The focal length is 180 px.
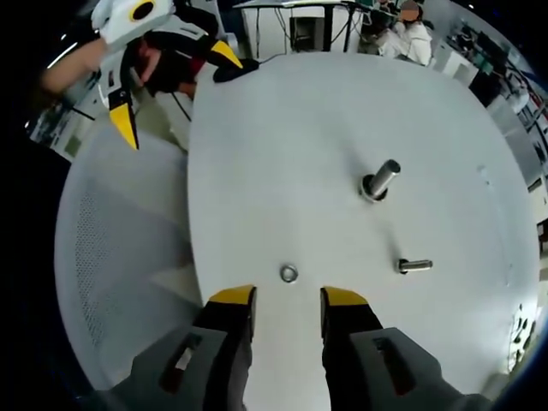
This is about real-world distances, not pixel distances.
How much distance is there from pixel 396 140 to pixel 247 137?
0.770 ft

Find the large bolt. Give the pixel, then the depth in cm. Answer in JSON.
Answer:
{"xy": [378, 181], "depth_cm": 16.6}

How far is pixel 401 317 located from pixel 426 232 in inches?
4.50

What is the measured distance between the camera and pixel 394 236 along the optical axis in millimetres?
186

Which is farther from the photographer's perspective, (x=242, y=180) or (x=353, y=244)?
(x=242, y=180)

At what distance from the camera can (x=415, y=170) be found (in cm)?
21.2

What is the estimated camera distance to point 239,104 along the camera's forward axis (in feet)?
0.91

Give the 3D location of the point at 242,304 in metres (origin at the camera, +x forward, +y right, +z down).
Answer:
(0.082, -0.019, 0.048)

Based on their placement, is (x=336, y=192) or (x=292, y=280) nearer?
(x=292, y=280)

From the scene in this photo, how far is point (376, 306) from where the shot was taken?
162mm

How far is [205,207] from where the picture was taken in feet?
0.71

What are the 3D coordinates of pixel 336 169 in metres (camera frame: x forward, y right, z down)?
(0.220, 0.072, -0.051)

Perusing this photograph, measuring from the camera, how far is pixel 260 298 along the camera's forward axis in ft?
0.58

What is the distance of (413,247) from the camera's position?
179mm

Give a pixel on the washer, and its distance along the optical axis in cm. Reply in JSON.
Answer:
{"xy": [289, 273], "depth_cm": 18.4}

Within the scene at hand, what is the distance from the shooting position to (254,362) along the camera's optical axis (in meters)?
0.15

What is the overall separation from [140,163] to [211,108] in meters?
0.17

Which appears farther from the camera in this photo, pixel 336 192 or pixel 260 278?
pixel 336 192

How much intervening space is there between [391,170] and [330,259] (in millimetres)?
111
